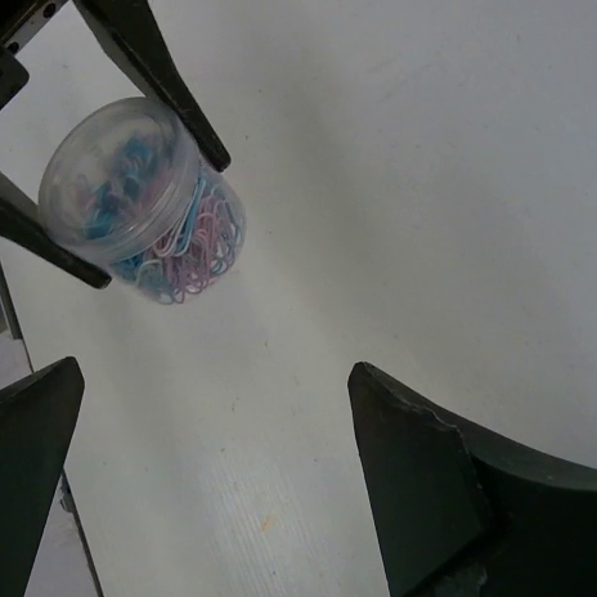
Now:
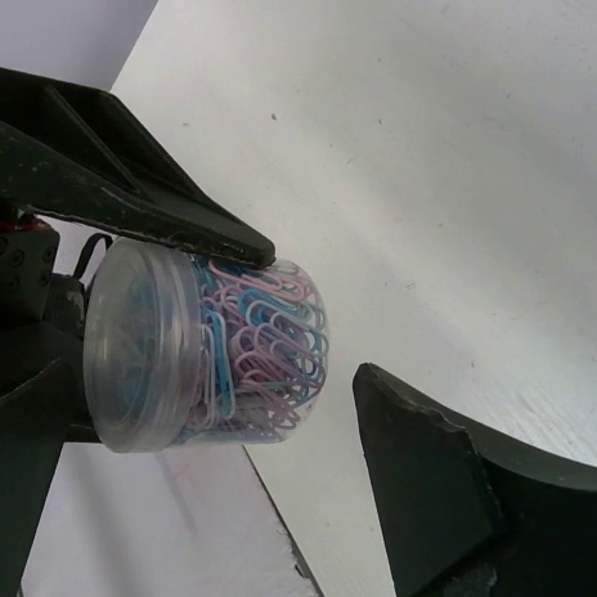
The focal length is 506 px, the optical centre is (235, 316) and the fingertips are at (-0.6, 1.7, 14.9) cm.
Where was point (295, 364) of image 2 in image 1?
[221, 243]
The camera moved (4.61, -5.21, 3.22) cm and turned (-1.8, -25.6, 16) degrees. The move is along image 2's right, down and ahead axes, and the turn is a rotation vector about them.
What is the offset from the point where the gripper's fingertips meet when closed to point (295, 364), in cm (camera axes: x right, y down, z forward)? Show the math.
In image 1: (221, 243)
Lens distortion: small
Corrected for the turn = (221, 243) rotated by (1.8, 25.6, -16) degrees = (433, 193)
Disparity in y = 193 - 364 = -171 px
Pixels from centre = 193 - 316 = -123 px
Depth = (focal length * move down - pixels from centre * move ahead) / disparity = (506 * (-5.21) - (-123) * 3.22) / (-171) = (-2636.26 - (-396.06)) / (-171) = -2240.2 / (-171) = 13.1 cm
Right of the camera = (x - centre x) * depth / focal length = (295 - 235) * 13.1 / 506 = 1.6 cm
Down from the camera = (y - centre y) * depth / focal length = (364 - 316) * 13.1 / 506 = 1.2 cm
From the fingertips = (right, down, depth) - fingertips = (1.6, 1.2, 13.1) - (-0.6, 1.7, 14.9) = (2.2, -0.5, -1.8) cm
Would the fingertips close on that exact spot? maybe
